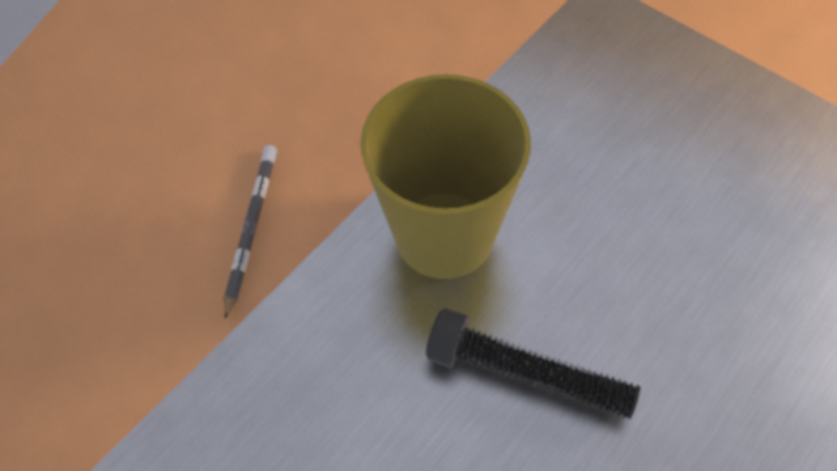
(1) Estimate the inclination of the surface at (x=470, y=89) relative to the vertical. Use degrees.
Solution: 9 deg
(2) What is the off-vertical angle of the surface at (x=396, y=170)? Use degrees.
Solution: 8 deg
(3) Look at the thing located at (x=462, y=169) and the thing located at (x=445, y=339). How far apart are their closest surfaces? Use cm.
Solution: 2.5 cm
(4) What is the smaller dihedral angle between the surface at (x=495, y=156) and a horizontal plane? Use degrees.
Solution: 82 deg
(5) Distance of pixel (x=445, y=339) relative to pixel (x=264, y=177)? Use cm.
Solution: 16.8 cm
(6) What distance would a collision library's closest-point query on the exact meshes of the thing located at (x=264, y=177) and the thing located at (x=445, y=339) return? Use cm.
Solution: 11.9 cm
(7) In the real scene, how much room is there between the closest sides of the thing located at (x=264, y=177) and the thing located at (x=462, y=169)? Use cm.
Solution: 8.6 cm
